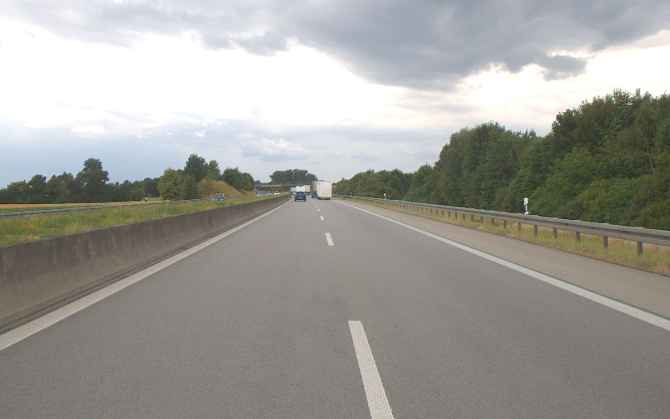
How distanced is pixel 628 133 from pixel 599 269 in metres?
65.0

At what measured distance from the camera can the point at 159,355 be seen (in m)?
6.68

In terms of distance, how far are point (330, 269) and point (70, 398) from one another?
359 inches

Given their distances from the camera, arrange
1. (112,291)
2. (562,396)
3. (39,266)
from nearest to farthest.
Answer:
(562,396)
(39,266)
(112,291)

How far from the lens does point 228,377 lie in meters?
5.90

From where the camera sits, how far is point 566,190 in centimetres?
7677

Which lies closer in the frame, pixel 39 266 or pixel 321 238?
pixel 39 266

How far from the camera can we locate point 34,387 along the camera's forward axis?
5618mm

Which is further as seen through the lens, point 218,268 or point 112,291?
point 218,268

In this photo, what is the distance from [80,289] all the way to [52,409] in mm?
5705

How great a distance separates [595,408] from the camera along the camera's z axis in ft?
16.8

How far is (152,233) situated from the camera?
636 inches

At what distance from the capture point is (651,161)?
68048mm

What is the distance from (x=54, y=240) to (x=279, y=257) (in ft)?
22.8

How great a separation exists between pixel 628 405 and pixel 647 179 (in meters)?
62.3

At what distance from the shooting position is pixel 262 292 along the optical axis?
10.9m

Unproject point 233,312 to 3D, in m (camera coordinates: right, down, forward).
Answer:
(-1.28, 1.24, 9.03)

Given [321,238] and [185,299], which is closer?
[185,299]

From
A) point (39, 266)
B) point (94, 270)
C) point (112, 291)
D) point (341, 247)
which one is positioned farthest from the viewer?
point (341, 247)

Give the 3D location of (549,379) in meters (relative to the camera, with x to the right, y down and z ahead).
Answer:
(1.76, 1.32, 5.93)

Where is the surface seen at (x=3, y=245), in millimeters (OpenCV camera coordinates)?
(-4170, 427, 8997)

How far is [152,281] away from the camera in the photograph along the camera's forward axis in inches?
476

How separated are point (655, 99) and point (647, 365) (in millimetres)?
76776
